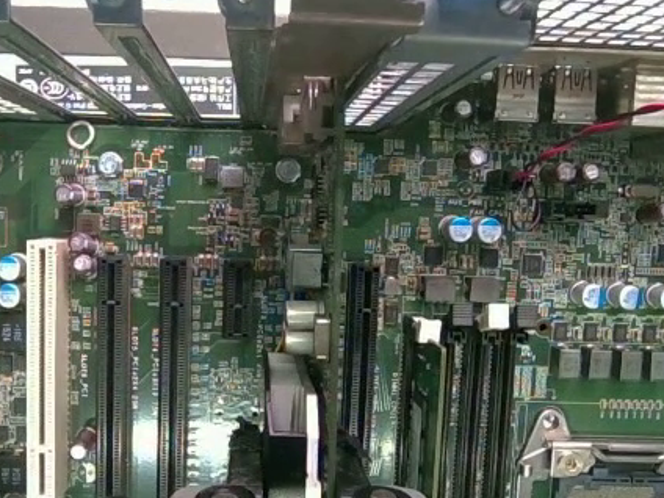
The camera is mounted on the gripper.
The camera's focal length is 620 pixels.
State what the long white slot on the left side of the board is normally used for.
It is normally used for plugging an expansion card into the motherboard.
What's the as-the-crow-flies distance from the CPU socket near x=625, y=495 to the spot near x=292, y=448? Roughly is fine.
6 in
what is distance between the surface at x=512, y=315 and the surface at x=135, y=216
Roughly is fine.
5 in
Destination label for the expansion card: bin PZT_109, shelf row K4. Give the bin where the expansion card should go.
Bin PZT_109
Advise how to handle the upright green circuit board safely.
Hold it by the edges and avoid static.
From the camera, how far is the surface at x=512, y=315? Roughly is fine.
8 in
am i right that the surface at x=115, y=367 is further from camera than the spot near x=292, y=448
yes
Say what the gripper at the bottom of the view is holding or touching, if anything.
It appears to be at the upright green circuit board in the middle, though it's unclear whether it is gripping it.
